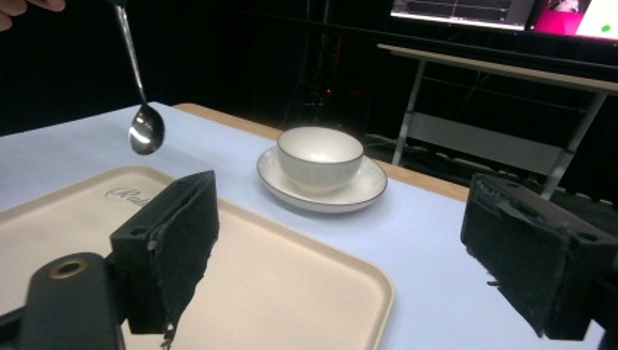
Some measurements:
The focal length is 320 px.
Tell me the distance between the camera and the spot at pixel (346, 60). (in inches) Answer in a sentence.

I'd estimate 85 inches.

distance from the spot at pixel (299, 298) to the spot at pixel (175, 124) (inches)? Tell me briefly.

18 inches or so.

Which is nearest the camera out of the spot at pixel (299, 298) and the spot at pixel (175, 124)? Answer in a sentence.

The spot at pixel (299, 298) is nearer the lens.

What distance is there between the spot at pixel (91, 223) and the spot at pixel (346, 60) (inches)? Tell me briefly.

82 inches or so.

